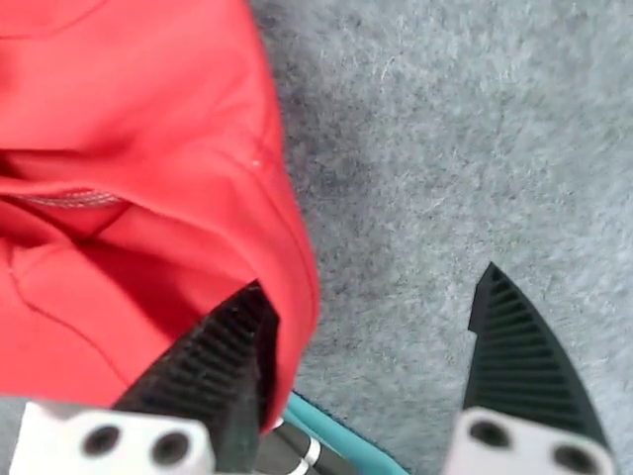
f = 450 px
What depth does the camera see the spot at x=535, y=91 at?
16.4 cm from the camera.
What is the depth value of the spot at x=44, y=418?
Somewhere near 15.2 cm.
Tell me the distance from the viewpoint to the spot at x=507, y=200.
Maybe 17.7 cm.
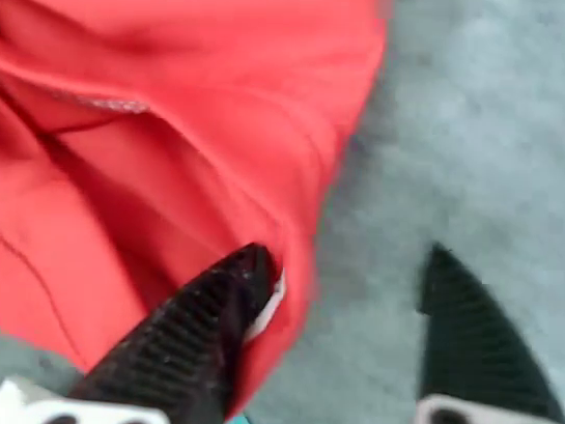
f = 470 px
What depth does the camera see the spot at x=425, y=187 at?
13.4 cm from the camera.
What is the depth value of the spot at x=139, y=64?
Somewhere near 11.3 cm.
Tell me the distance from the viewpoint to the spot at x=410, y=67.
Maybe 11.9 cm.
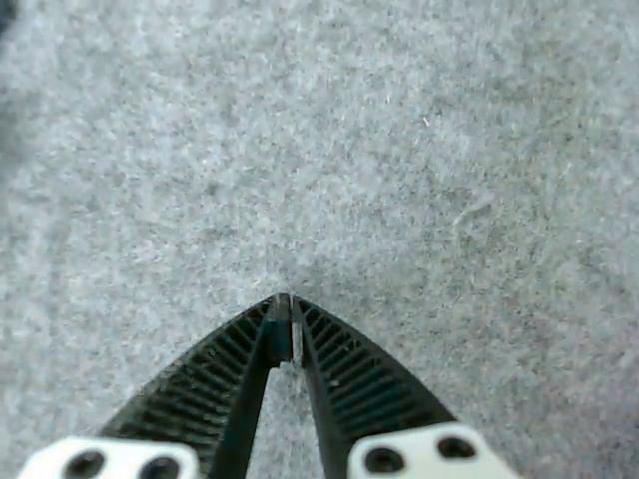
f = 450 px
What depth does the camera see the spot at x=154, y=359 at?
14.0 cm from the camera.
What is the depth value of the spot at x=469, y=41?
Somewhere near 13.9 cm.
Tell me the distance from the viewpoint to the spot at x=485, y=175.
Maybe 14.0 cm.
